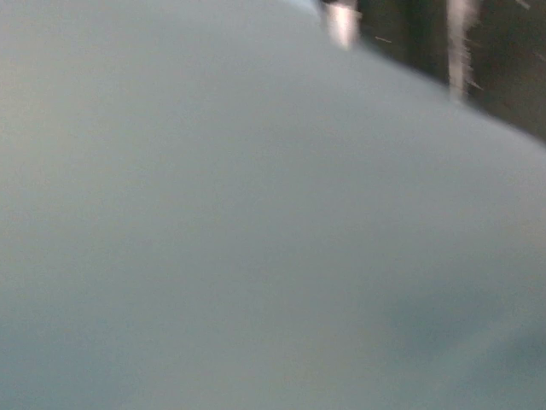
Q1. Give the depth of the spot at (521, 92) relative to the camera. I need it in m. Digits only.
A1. 0.192

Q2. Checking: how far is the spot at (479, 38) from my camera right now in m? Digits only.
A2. 0.184

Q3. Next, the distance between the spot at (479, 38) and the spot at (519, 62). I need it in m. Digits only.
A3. 0.026

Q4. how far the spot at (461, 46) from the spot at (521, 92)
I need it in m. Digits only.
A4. 0.042

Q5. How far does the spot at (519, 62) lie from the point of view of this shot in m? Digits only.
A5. 0.186

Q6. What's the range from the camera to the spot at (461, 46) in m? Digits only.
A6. 0.187

